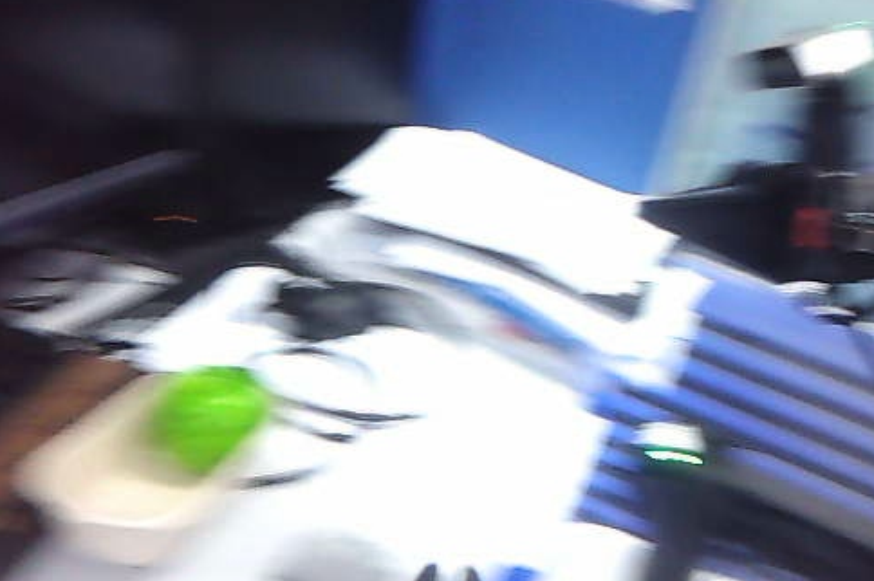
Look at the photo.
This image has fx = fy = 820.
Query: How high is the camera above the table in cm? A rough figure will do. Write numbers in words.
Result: fifty centimetres
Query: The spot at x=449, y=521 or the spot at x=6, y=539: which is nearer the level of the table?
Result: the spot at x=449, y=521
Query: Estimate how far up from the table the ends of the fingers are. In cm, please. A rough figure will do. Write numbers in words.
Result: forty-two centimetres
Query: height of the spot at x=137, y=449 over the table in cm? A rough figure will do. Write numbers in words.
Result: three centimetres
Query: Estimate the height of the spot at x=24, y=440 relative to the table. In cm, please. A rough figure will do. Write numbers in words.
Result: four centimetres
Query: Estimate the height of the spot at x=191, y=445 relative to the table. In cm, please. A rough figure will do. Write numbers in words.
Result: five centimetres
